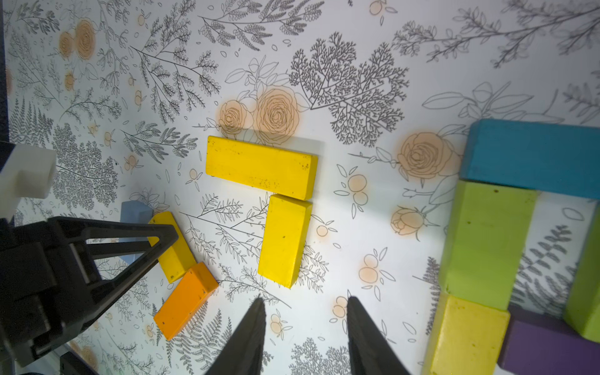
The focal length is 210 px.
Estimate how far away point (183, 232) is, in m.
0.211
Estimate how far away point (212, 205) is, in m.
0.193
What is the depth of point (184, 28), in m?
0.185
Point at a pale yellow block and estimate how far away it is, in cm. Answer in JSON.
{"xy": [469, 326], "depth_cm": 11.6}
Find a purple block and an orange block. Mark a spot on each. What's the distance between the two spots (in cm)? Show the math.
Purple block: pixel (544, 348), depth ~ 10.5 cm
Orange block: pixel (198, 284), depth ~ 19.0 cm
Difference in the image plane ~ 21.5 cm
Depth difference = 19.0 - 10.5 = 8.5 cm
Distance = sqrt(difference in the image plane**2 + depth difference**2) = sqrt(21.5**2 + 8.5**2) = 23.1 cm
